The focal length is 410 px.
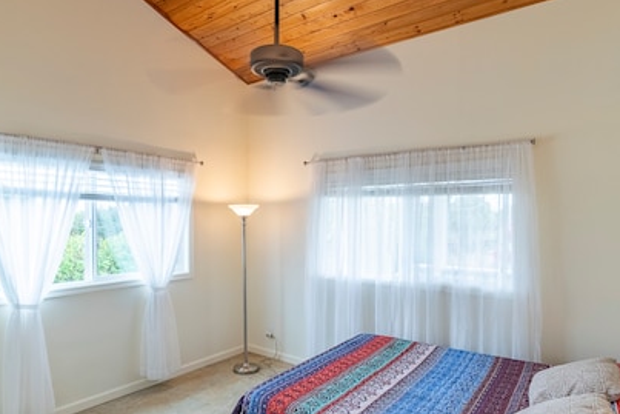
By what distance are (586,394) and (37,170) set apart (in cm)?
364

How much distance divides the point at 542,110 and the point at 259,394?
8.94 feet

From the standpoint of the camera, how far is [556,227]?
2.93m

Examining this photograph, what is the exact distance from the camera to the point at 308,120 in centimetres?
423

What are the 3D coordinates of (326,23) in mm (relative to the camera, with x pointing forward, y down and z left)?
(3546, -1544, -138)

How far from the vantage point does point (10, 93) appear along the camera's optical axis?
293 centimetres

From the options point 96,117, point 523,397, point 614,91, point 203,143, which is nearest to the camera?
point 523,397

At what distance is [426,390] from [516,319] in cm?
110

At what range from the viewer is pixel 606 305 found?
2746mm

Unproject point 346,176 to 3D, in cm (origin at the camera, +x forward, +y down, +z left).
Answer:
(384, -28, -34)

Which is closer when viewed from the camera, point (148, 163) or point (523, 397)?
point (523, 397)

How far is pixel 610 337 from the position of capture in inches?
108

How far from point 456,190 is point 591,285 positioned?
111 cm

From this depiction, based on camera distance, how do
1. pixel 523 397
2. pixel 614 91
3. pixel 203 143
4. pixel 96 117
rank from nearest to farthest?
pixel 523 397 → pixel 614 91 → pixel 96 117 → pixel 203 143

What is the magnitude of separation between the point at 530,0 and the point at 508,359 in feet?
8.28

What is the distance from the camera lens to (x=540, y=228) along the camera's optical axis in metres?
2.98

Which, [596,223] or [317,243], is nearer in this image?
[596,223]

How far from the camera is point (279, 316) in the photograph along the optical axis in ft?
14.7

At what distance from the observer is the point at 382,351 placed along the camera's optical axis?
2847 mm

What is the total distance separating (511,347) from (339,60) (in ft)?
9.36

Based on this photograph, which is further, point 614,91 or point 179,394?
point 179,394

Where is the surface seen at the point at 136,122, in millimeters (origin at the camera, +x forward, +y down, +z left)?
(3682, -755, 1577)

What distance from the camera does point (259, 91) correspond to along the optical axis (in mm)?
4384
